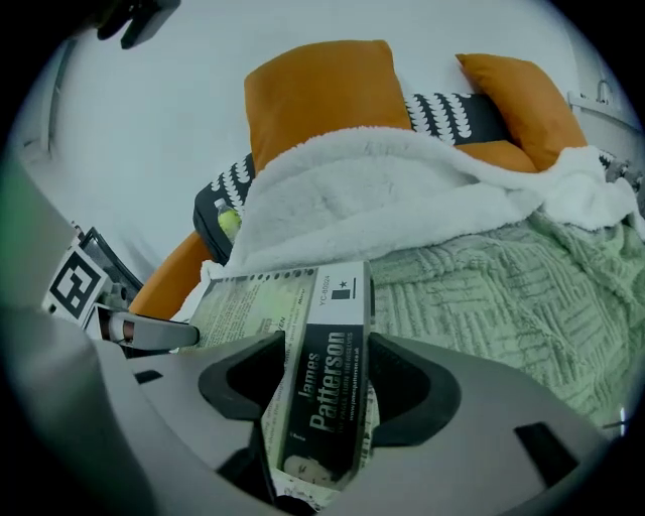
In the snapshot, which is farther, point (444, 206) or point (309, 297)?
point (444, 206)

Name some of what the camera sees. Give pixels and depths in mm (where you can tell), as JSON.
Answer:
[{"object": "book", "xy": [312, 342], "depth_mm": 107}, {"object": "blanket", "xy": [483, 293]}]

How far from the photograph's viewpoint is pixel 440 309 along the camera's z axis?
13.3 centimetres

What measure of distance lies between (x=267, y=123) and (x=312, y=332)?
33.3cm

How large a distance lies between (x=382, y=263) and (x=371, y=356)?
0.13 meters

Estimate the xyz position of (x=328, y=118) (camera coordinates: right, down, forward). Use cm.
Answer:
(0.5, -21.1, 18.4)

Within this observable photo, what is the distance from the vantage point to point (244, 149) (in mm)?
408

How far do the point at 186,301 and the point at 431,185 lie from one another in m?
0.60

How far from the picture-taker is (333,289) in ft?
0.41

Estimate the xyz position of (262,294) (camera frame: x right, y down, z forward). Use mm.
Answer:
(-62, 37, 144)

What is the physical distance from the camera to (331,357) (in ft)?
0.33

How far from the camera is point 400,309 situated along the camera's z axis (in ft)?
0.50

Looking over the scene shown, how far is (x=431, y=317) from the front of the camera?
5.17 inches

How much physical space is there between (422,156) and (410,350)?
9.17 inches

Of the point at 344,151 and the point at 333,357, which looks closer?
the point at 333,357

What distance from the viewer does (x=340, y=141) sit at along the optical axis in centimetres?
16.9

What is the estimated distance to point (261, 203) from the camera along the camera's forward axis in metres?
0.23

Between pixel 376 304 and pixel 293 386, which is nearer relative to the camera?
pixel 293 386
